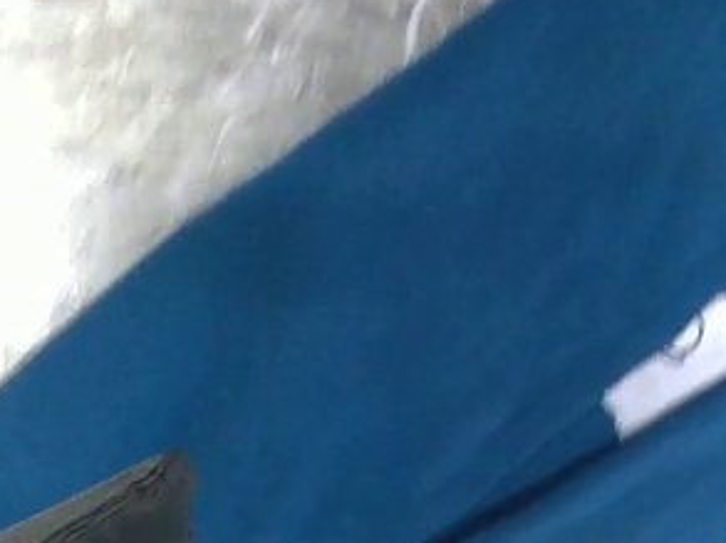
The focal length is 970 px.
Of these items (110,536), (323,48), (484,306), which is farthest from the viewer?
(484,306)

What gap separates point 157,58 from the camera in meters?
0.219

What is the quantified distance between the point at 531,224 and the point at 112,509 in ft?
0.474

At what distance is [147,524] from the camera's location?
0.133 meters

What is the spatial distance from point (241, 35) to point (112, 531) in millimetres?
128

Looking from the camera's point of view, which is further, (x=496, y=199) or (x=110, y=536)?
(x=496, y=199)

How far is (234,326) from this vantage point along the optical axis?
0.237 metres

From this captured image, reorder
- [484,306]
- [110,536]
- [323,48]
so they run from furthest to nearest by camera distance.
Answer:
1. [484,306]
2. [323,48]
3. [110,536]

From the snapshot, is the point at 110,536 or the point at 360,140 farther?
the point at 360,140

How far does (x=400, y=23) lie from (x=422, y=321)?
7.1 cm

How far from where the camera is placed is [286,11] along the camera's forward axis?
220 mm

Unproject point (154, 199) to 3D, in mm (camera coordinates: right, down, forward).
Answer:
(-46, -15, 228)

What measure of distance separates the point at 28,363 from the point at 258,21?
0.094 metres

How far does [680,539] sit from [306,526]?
0.114m

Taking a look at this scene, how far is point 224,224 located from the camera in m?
0.230

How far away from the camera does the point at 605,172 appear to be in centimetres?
24.0

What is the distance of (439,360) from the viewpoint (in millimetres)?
248

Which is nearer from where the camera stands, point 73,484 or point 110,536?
point 110,536

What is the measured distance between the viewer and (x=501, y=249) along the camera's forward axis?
0.792 ft

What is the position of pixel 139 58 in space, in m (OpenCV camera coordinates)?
(-0.046, -0.044, 0.219)

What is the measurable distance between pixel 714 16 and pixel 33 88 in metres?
0.156

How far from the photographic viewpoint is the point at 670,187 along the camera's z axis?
0.802 feet

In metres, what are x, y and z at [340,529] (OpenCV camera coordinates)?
(-0.006, 0.068, 0.256)
